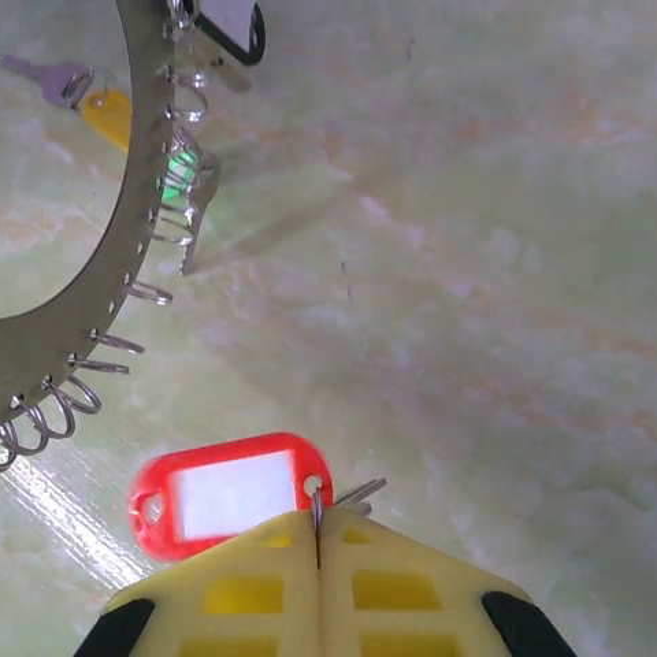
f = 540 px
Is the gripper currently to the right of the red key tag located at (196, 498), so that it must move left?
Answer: Yes
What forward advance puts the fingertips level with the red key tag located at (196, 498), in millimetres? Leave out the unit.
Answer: 12
